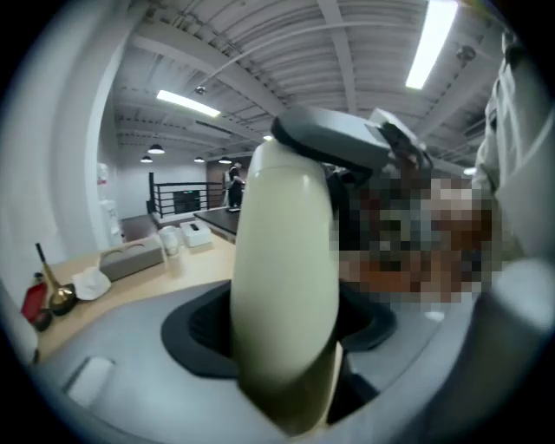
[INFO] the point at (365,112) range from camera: 2.1 m
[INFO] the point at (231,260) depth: 0.5 m
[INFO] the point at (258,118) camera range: 3.2 m
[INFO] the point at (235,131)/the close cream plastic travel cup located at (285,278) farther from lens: The point at (235,131)
